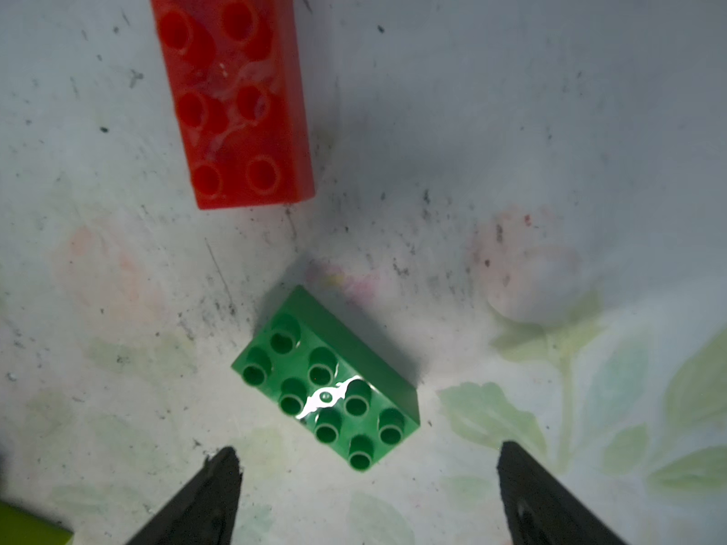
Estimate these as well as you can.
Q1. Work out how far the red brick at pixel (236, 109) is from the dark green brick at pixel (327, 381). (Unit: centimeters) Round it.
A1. 8 cm

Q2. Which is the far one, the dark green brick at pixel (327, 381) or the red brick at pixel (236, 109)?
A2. the dark green brick

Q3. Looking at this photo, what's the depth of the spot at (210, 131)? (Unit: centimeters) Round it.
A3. 8 cm

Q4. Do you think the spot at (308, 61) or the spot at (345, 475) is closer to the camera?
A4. the spot at (308, 61)

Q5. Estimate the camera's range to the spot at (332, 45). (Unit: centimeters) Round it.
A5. 9 cm

